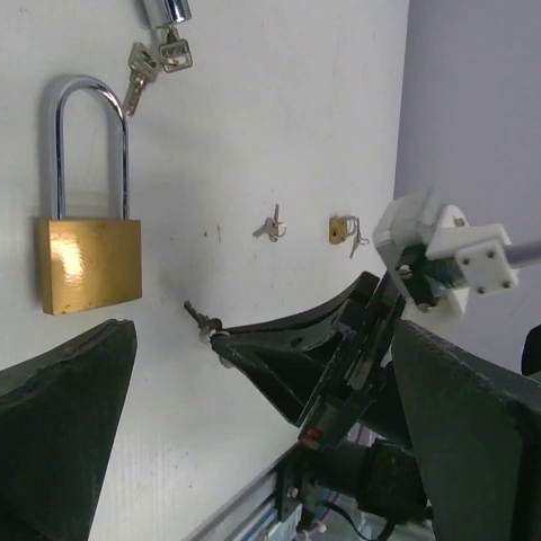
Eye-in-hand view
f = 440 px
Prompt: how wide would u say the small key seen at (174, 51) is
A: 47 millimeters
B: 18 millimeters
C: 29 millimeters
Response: B

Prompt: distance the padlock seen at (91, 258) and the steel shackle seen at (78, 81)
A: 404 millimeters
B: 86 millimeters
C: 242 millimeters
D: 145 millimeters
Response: B

